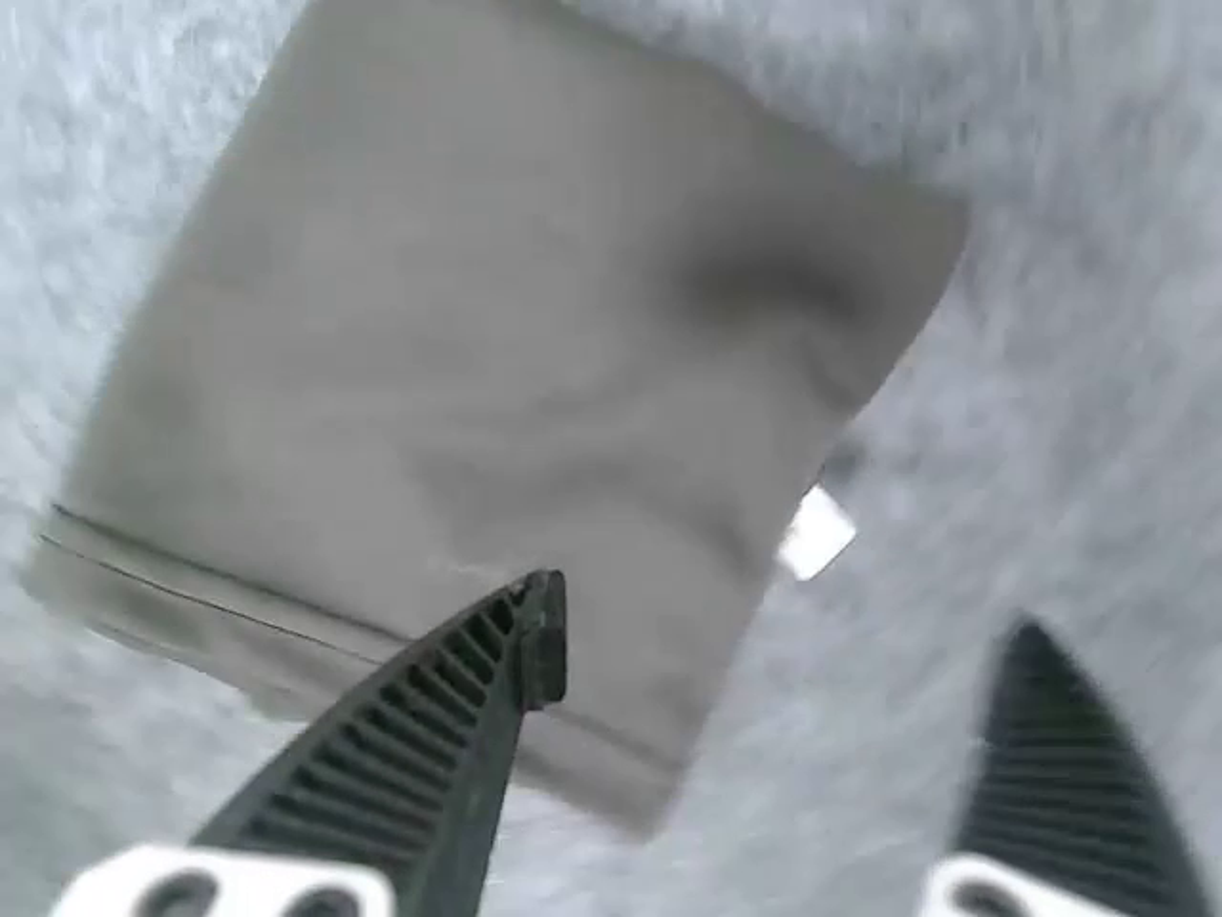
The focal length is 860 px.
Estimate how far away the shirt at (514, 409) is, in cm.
21.2
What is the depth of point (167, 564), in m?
0.23
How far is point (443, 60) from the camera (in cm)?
20.1
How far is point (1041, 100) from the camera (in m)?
0.19
